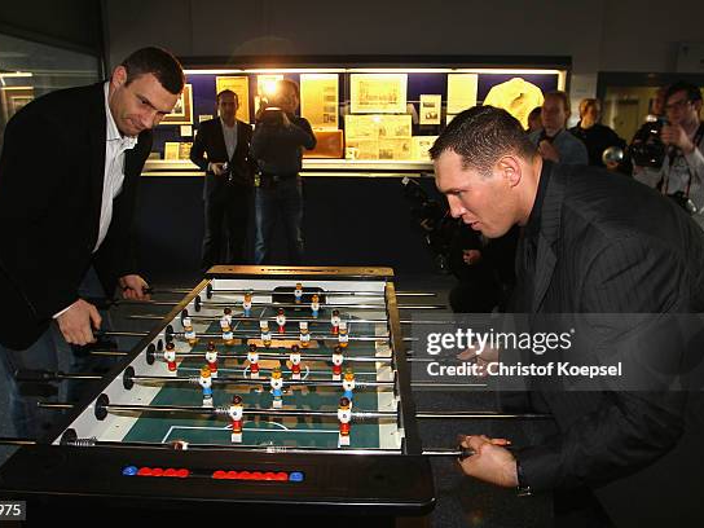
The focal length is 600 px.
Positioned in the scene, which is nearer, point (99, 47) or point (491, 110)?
point (491, 110)

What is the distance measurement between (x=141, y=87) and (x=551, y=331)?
141cm

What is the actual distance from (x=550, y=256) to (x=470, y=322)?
2352 mm

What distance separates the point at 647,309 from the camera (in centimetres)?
113

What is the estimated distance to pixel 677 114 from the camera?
340 cm

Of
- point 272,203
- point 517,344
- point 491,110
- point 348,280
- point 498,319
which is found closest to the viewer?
point 491,110

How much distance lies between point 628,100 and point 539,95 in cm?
98

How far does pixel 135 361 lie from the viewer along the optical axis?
67.8 inches

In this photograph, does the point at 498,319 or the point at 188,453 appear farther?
the point at 498,319

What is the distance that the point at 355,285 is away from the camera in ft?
8.20

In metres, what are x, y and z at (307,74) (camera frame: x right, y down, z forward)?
(-0.44, -1.85, 5.79)

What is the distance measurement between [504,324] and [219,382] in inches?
37.8

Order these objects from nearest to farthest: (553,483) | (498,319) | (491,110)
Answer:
1. (553,483)
2. (491,110)
3. (498,319)

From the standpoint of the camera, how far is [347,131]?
5.89 meters

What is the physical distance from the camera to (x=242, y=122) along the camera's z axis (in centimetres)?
535

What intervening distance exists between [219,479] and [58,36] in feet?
17.4

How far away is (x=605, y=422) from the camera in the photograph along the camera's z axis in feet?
3.93

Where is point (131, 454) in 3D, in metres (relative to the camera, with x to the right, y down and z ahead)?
(-0.42, 0.36, 1.11)

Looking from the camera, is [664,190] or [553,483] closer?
[553,483]

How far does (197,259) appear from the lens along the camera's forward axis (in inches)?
233

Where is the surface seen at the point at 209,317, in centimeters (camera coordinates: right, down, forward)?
(-52, 20, 215)

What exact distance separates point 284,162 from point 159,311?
5.40 feet

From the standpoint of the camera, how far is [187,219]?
580cm
